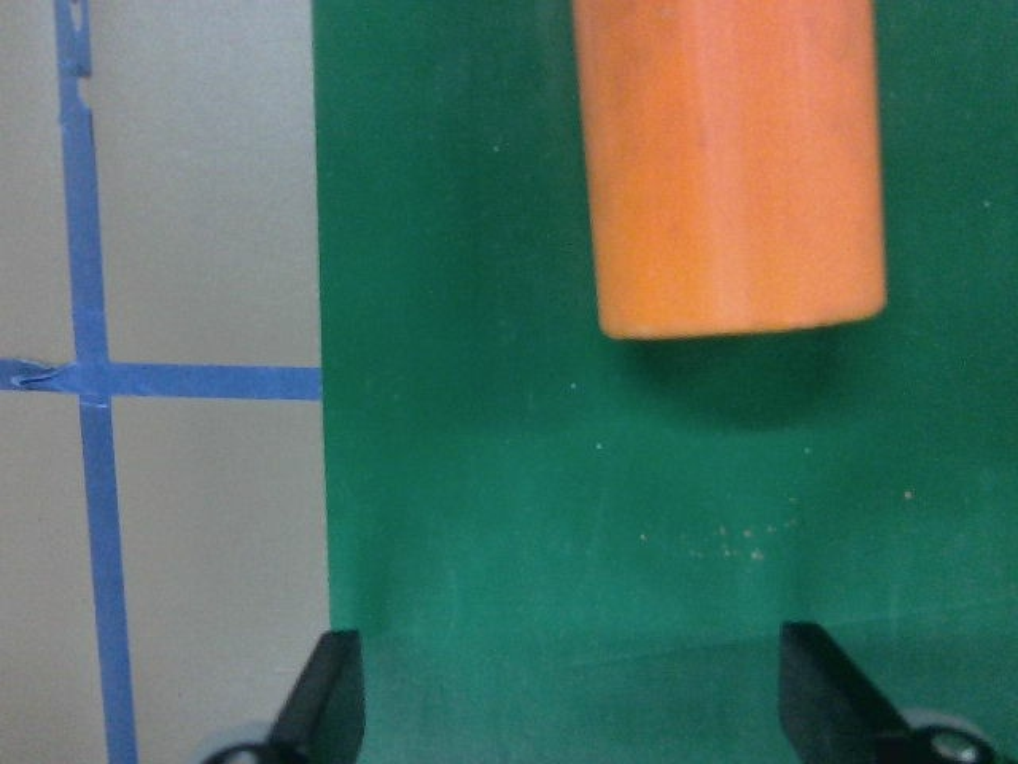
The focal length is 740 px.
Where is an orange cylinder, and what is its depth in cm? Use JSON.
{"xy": [729, 110], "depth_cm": 13.5}
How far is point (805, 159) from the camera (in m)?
0.138
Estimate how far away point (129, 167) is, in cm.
21.5
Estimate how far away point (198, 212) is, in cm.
21.5
